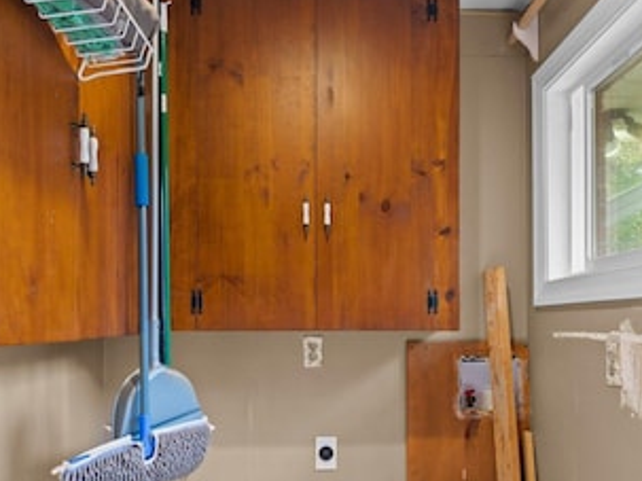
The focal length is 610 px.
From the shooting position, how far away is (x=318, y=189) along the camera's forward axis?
185 centimetres

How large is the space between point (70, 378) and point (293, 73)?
1.11 meters

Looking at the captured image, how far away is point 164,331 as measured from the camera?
1.69 metres

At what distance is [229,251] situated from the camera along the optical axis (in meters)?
1.83

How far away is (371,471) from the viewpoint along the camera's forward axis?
2043 millimetres

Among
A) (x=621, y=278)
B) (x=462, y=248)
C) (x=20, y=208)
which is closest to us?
(x=20, y=208)

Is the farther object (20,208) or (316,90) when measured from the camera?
(316,90)

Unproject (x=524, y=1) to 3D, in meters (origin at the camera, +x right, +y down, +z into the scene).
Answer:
(0.71, -0.81, 2.20)

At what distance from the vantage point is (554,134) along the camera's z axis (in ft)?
6.71

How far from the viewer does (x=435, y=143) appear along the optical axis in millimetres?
1877

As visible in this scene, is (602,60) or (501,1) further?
(501,1)

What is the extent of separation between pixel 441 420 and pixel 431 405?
0.06 meters

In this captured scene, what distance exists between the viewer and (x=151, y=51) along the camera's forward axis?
149 centimetres

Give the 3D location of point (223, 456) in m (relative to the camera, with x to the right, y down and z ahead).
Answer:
(-0.33, 0.75, 2.05)

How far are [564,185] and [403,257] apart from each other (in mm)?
638

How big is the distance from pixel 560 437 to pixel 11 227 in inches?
61.4

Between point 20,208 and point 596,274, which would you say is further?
point 596,274

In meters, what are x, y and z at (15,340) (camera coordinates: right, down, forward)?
(-0.50, 0.17, 1.04)

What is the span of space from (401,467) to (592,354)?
800mm

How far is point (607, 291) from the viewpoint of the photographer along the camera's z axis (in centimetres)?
154

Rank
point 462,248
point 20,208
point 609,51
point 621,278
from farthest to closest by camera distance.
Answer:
1. point 462,248
2. point 609,51
3. point 621,278
4. point 20,208

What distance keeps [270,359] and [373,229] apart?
613 mm

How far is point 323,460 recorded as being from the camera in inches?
80.6
